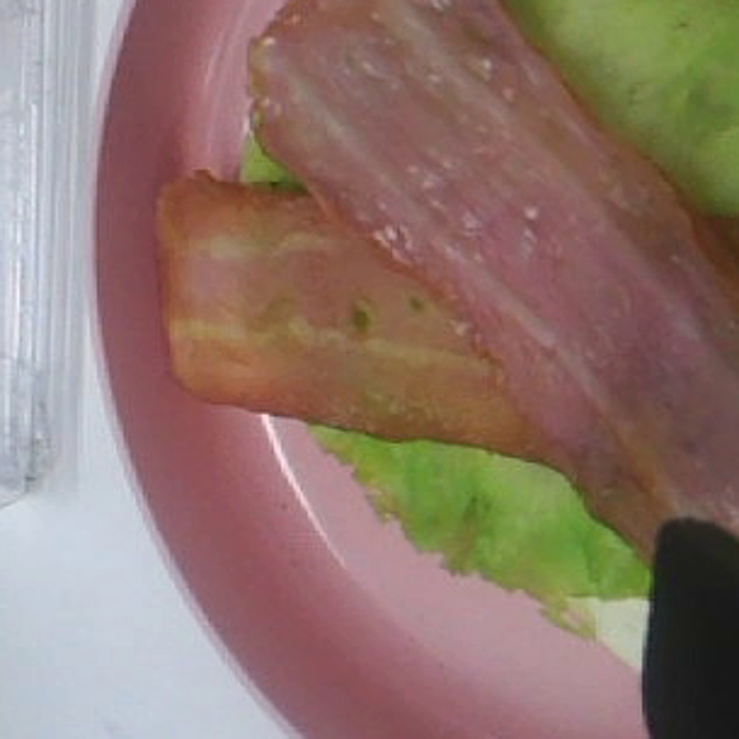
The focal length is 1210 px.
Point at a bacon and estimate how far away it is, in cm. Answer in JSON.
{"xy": [672, 391], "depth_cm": 17.7}
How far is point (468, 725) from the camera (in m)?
0.233
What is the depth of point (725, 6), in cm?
17.5
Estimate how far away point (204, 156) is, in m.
0.257
